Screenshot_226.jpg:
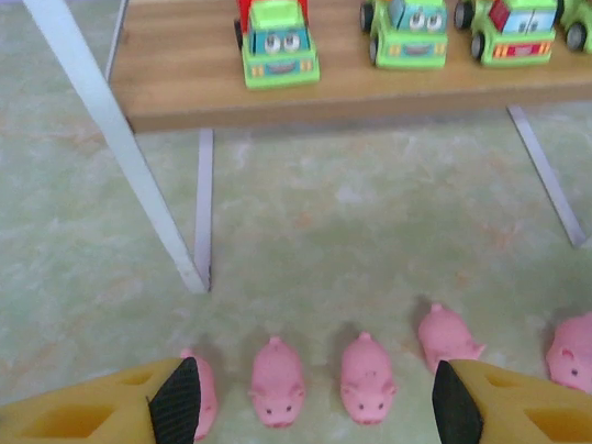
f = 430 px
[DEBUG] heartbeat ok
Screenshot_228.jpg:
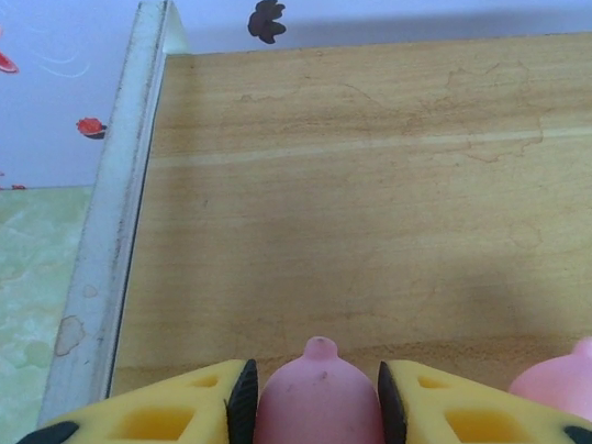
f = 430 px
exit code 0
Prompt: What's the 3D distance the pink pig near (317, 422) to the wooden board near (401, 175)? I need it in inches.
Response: 3.5 inches

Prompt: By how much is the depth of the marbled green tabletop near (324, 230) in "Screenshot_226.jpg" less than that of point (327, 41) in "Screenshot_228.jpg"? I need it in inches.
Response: 2.2 inches

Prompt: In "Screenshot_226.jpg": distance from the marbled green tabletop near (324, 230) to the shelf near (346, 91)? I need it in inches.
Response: 6.5 inches

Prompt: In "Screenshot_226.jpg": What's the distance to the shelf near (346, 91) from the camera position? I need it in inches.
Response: 6.9 inches

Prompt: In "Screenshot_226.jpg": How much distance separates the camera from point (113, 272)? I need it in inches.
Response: 12.4 inches

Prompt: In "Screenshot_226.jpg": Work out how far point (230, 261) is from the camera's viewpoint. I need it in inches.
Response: 12.5 inches

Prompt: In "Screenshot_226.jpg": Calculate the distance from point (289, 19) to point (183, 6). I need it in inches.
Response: 3.2 inches

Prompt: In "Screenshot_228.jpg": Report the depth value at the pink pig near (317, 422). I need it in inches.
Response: 3.1 inches

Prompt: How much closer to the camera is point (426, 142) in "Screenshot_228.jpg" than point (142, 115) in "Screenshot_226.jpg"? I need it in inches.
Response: 0.9 inches

